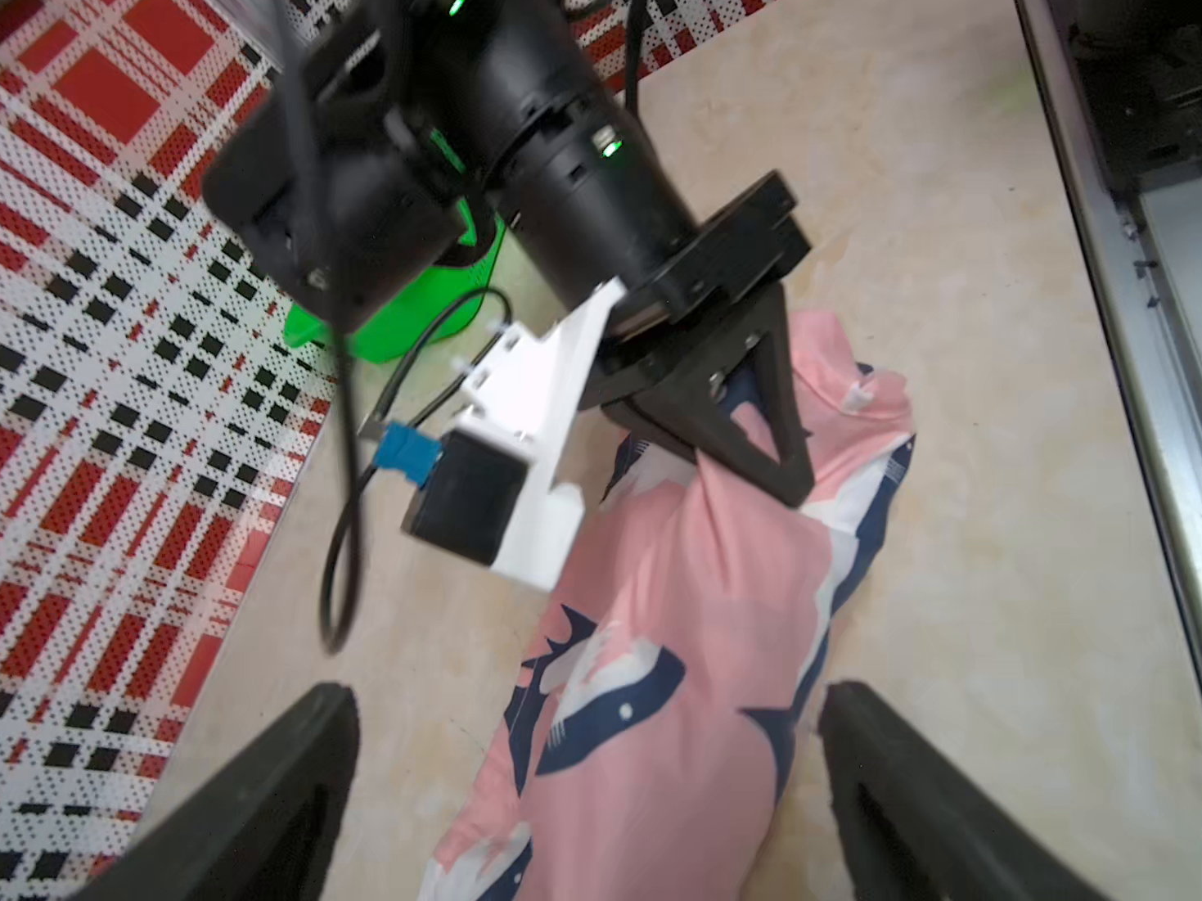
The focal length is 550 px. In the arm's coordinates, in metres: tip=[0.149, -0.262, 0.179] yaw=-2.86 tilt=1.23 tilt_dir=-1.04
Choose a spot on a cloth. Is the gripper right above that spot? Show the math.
Cloth: pixel (630, 783)
Going straight down, the gripper lands at: (850, 800)
Gap right in the picture ≈ -0.041 m
Gap up in the picture ≈ 0.001 m
Picture right, in the arm's axes = (cos(yaw), sin(yaw)) = (cos(-2.86), sin(-2.86)) = (-0.961, -0.278)
Picture up, in the arm's axes = (-sin(yaw), cos(yaw)) = (0.278, -0.961)
Move = gap right · picture right + gap up · picture up = -0.041 · (-0.961, -0.278) + 0.001 · (0.278, -0.961) = (0.040, 0.010) m
Target = tip + move = (0.149, -0.262) + (0.040, 0.010) = (0.189, -0.252) m
Distance to move = √(0.040² + 0.010²) = 0.041 m
Lined up (within 0.02 m)? 0.041 ≥ 0.02, so no
